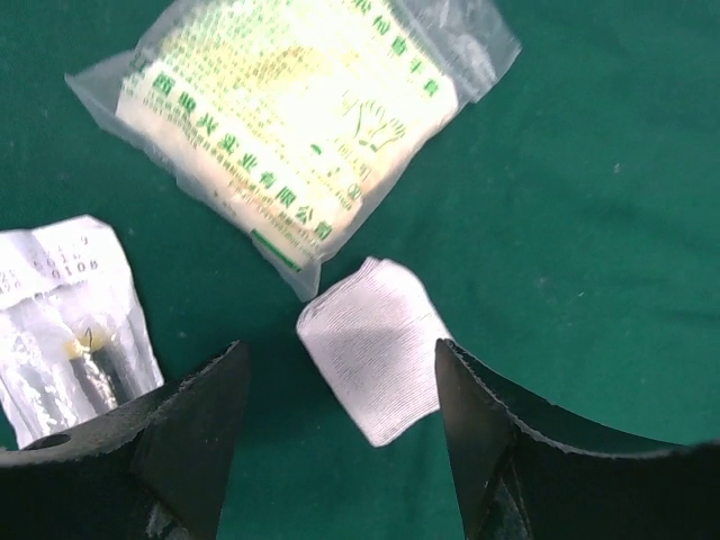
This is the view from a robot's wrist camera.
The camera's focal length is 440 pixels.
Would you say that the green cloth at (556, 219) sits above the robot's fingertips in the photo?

yes

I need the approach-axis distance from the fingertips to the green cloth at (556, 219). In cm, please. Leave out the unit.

6.2

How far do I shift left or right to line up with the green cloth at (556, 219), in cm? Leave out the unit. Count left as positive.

-9.0

